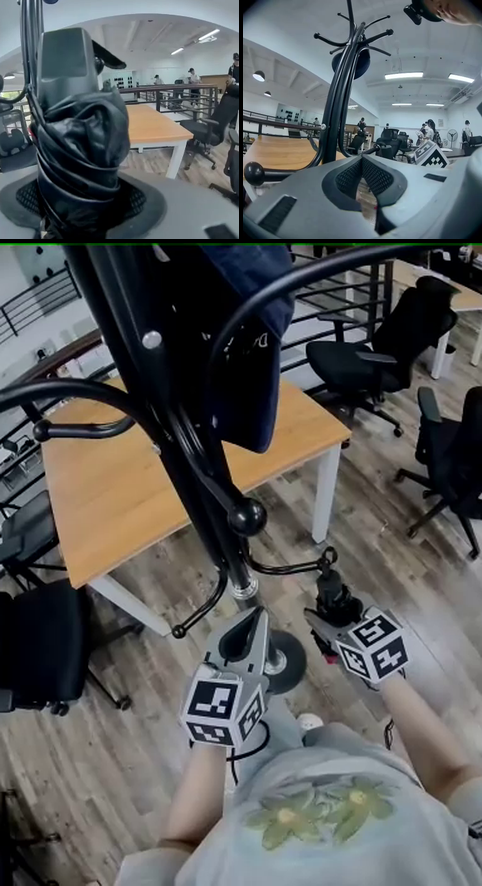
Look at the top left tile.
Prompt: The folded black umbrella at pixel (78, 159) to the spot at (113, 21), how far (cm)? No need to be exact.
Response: 215

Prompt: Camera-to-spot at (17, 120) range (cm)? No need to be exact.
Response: 105

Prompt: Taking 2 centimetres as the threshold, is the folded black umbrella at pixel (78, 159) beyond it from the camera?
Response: Yes

